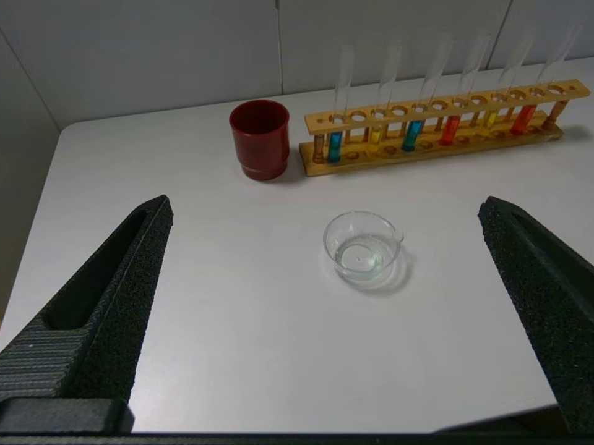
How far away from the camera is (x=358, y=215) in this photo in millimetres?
532

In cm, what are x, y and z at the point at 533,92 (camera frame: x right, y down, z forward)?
(33.2, -18.3, 55.9)

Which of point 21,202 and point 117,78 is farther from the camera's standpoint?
point 21,202

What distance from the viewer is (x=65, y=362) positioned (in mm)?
68

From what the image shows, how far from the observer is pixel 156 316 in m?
0.453

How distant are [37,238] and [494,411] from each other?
579 mm

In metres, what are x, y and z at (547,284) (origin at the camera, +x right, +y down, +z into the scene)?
(0.057, 0.014, 0.091)

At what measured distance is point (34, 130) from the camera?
699mm

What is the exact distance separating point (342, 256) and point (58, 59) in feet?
1.757

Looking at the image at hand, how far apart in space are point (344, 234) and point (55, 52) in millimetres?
522

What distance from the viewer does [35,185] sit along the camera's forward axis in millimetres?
792

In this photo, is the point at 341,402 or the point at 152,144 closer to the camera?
the point at 341,402

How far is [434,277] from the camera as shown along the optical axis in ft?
1.550

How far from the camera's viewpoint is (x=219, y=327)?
443mm

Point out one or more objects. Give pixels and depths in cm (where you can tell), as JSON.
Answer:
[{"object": "clear glass container", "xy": [363, 250]}, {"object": "dark red cup", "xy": [258, 139], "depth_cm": 51.4}]

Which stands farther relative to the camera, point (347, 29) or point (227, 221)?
point (347, 29)

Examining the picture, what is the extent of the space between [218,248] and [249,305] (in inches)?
3.68

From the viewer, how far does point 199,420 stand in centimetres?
38.2
